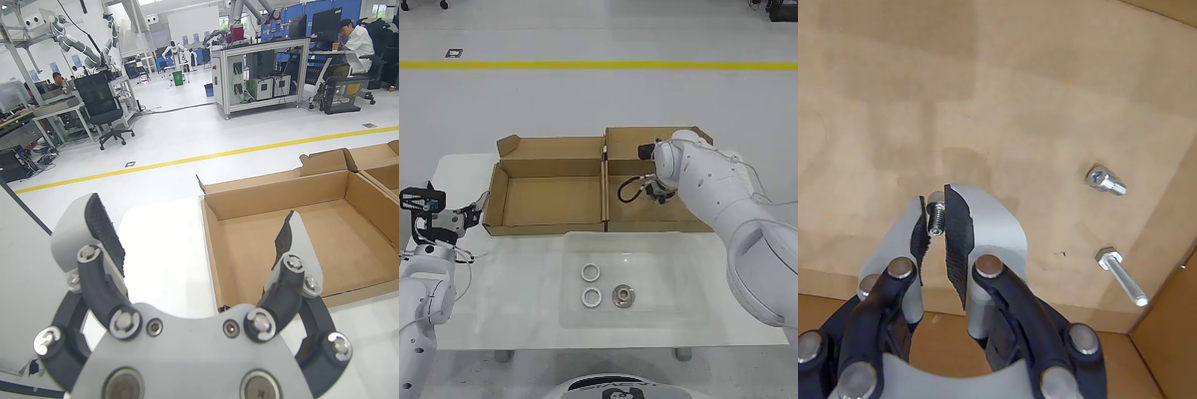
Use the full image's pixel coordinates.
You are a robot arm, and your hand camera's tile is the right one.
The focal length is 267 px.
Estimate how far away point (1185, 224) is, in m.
0.159
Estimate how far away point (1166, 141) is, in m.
0.135
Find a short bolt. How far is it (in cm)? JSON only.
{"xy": [1105, 181], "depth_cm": 13.7}
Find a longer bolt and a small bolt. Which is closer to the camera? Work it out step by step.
Longer bolt: pixel (1122, 274), depth: about 15.2 cm
Small bolt: pixel (935, 219), depth: about 12.5 cm
Comparison: 12.5 < 15.2
Closer: small bolt
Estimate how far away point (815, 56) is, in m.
0.120
